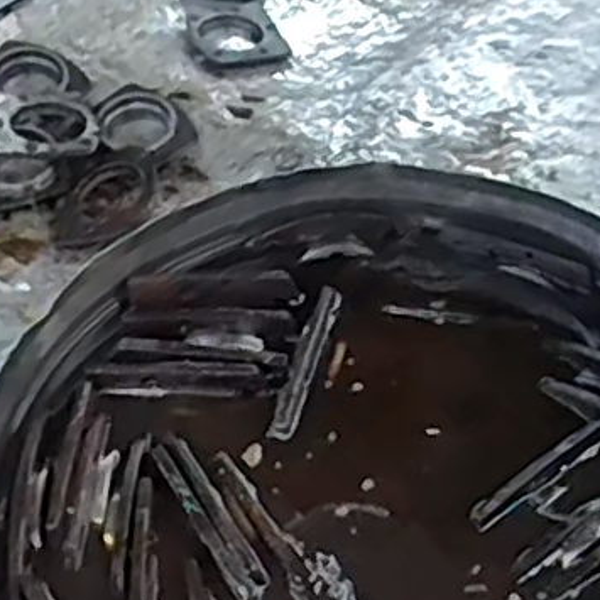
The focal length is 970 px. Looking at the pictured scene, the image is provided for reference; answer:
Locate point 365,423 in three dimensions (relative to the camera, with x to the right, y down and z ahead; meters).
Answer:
(0.051, 0.096, 0.739)

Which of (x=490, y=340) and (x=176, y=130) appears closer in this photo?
(x=490, y=340)

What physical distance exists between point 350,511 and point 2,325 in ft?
2.357

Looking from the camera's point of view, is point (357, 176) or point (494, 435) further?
point (357, 176)

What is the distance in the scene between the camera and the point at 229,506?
691 mm

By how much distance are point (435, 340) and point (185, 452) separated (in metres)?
0.230

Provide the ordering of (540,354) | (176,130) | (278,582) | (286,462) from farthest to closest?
(176,130)
(540,354)
(286,462)
(278,582)

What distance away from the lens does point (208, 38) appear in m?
1.715

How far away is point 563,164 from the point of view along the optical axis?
155.3cm

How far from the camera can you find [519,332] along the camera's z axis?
808mm

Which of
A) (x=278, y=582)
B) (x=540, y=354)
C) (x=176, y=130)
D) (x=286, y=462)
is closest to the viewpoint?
(x=278, y=582)

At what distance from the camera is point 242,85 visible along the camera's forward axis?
161.6 centimetres

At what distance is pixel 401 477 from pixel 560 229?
0.274 metres

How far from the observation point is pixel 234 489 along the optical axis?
2.296 ft

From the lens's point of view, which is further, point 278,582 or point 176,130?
point 176,130

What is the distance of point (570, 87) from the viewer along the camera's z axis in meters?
1.733

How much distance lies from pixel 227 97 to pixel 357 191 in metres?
0.765

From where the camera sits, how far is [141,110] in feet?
5.003

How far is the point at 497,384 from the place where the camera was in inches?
30.38

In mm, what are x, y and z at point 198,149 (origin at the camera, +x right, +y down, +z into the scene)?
(-156, -230, 1512)

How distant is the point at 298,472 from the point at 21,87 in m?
1.035

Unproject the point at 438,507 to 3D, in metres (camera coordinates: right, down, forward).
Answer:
(0.100, 0.151, 0.688)

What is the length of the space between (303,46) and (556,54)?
46.9 cm
